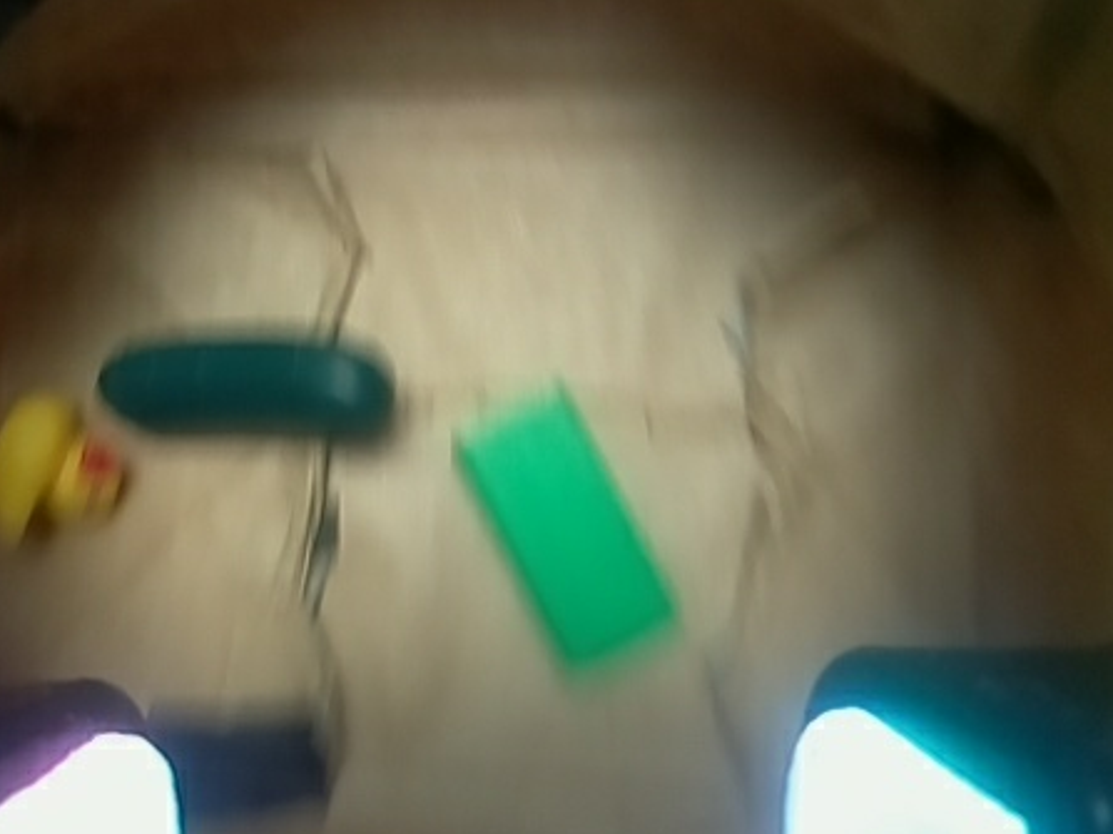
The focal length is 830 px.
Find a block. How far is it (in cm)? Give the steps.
Pixel: (561, 529)
Opposite edges: (504, 412), (628, 651)
Size in the image = sqrt((628 - 504)^2 + (651 - 412)^2) = 269 px
True size: about 6.4 cm
Distance = focal length * true size / size in the image = 830 * 6.4 / 269 = 19.7 cm
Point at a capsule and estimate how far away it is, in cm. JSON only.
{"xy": [245, 387], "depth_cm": 19.3}
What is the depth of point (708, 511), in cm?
20.5
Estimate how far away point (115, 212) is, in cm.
22.0
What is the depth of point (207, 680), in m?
0.207
